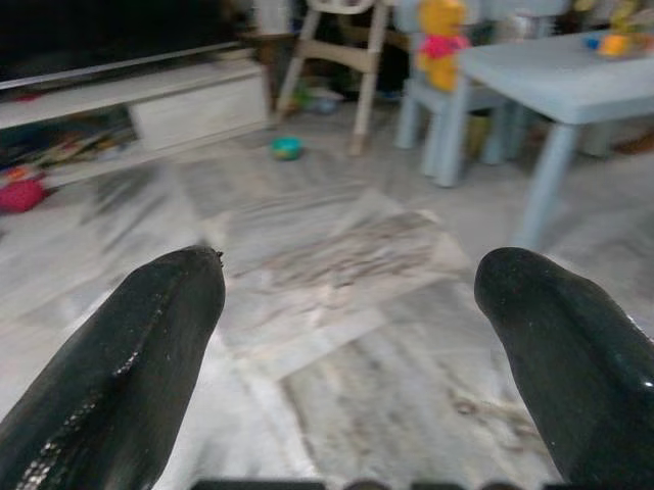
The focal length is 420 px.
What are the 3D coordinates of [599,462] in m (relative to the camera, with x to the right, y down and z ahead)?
(0.041, 0.033, 0.063)

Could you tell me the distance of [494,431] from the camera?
811mm

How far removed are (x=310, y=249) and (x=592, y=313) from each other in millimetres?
1161

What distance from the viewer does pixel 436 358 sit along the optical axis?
3.054ft

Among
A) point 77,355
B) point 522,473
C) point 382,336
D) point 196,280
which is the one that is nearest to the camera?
point 77,355

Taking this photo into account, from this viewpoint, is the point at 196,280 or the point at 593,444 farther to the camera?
the point at 196,280

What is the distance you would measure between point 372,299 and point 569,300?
3.305ft

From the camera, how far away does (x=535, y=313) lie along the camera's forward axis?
0.263ft

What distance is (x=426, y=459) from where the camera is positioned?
77.4 centimetres

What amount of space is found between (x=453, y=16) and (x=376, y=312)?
3.332 ft

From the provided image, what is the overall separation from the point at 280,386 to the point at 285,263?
38.1 centimetres

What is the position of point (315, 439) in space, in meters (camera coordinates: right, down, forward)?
(-0.030, 0.378, 0.804)

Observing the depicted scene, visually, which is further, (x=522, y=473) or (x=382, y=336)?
(x=382, y=336)

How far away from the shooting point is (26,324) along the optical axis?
1039mm

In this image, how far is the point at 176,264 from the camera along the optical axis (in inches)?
3.19

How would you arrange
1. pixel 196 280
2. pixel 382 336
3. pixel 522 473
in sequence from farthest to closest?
pixel 382 336 > pixel 522 473 > pixel 196 280

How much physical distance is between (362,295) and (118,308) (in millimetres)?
1025

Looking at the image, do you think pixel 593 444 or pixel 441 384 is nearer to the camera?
pixel 593 444

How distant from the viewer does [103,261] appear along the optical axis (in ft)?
3.977

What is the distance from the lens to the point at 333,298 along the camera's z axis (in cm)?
107.5

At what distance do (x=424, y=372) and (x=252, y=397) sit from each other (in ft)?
1.220

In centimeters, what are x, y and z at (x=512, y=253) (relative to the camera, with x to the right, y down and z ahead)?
(4.1, 0.2, 9.3)

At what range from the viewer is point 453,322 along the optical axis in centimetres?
100.7
